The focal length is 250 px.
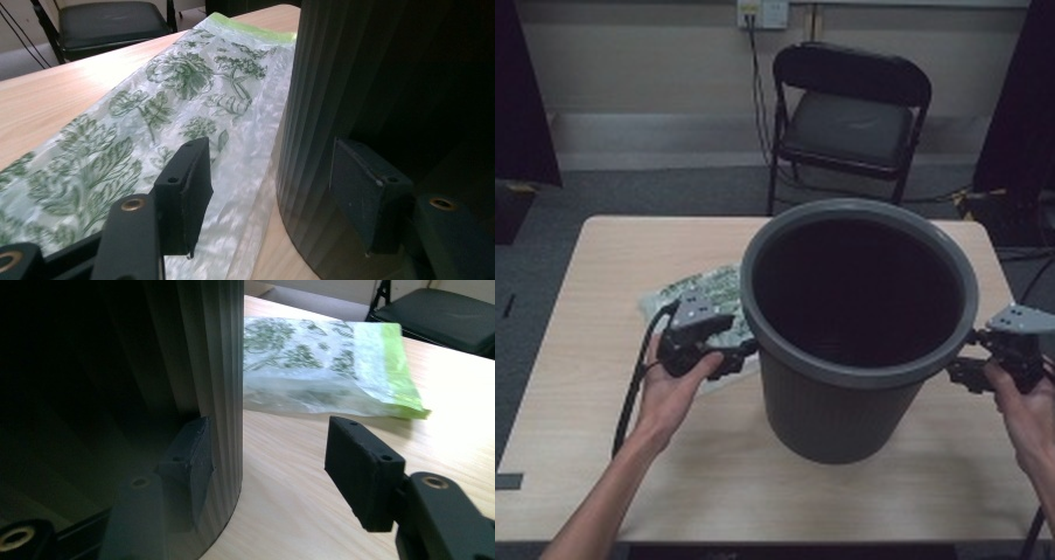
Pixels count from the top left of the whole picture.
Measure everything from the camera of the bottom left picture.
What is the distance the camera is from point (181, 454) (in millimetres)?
73

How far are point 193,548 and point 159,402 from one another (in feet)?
0.447

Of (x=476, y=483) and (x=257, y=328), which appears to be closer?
(x=476, y=483)

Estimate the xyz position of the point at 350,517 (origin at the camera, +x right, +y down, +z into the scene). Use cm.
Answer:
(8.6, 8.2, 21.0)

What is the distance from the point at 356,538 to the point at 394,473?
15.9 cm

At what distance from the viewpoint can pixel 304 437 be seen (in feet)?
0.884

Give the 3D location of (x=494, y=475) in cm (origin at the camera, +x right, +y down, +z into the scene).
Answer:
(22.7, 5.1, 23.1)

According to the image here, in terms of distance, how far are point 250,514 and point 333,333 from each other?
0.303 meters

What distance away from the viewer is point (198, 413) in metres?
0.096

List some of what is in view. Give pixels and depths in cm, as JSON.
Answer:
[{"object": "bin", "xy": [144, 367], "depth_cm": 7.2}, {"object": "bag", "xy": [327, 367], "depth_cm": 34.3}]

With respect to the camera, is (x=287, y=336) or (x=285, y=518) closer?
(x=285, y=518)

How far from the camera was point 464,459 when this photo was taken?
243 mm

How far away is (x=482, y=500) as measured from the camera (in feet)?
0.707

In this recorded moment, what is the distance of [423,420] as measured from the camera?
27.9 centimetres

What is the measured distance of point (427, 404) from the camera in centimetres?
29.6

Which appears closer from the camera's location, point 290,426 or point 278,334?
point 290,426

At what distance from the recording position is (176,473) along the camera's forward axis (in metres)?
0.069

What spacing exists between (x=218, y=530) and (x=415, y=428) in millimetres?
229
